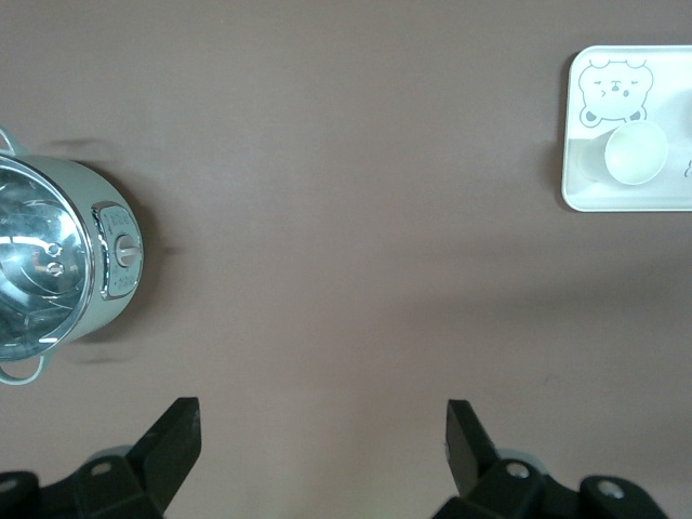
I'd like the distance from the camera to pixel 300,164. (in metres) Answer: about 0.589m
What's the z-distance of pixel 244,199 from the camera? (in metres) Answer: about 0.595m
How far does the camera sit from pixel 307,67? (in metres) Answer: about 0.569m
